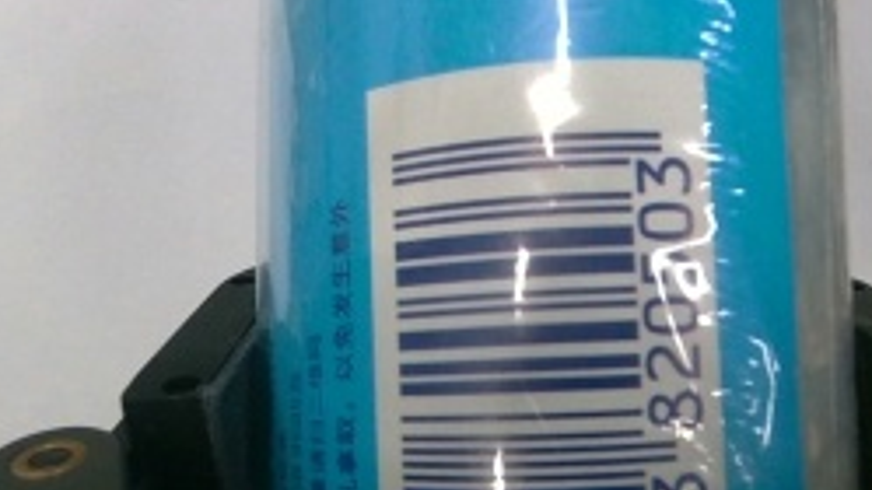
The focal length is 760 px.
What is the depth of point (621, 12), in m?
0.066
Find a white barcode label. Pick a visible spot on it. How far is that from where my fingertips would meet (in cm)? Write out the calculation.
Where the fingertips would meet: pixel (559, 376), depth: about 11.2 cm
White barcode label: pixel (544, 229), depth: about 6.5 cm
Forward = object depth - fingertip depth = 6.5 - 11.2 = -4.7 cm
Right of the fingertips: about -0.6 cm
Down from the fingertips: about -1.5 cm
Straight-line distance = sqrt(forward^2 + right^2 + down^2) = sqrt((-4.7)^2 + (-0.6)^2 + (-1.5)^2) = 5.0 cm
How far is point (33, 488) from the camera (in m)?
0.068
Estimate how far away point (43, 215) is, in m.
0.239
